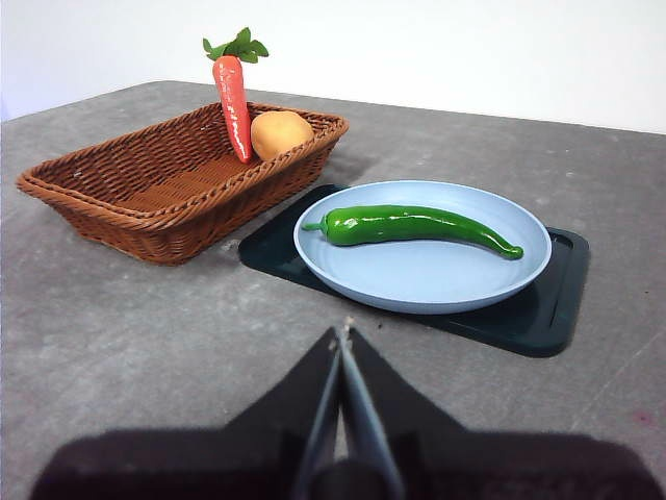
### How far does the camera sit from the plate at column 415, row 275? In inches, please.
14.2 inches.

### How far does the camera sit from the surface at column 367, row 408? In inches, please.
3.4 inches.

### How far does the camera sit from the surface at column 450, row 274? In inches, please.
14.2 inches.

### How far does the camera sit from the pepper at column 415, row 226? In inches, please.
15.4 inches.

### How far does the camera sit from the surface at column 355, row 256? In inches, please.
15.2 inches.

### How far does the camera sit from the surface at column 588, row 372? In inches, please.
11.2 inches.

